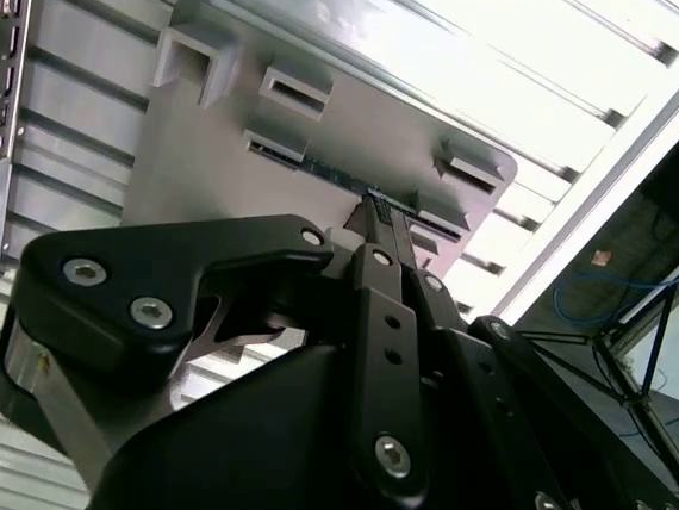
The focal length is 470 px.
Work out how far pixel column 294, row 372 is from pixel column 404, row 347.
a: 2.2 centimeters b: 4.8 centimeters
a

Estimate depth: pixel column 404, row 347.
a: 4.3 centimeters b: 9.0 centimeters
b

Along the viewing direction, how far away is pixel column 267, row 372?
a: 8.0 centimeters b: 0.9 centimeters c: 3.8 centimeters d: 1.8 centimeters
a

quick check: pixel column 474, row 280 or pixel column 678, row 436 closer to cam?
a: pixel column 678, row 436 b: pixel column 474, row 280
b

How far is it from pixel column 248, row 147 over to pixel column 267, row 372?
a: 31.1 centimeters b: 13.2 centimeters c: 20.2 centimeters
c

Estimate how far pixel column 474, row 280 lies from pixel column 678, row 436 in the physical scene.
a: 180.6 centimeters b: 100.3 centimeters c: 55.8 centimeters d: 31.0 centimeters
a

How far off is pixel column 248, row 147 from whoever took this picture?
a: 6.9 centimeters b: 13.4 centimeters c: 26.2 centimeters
c

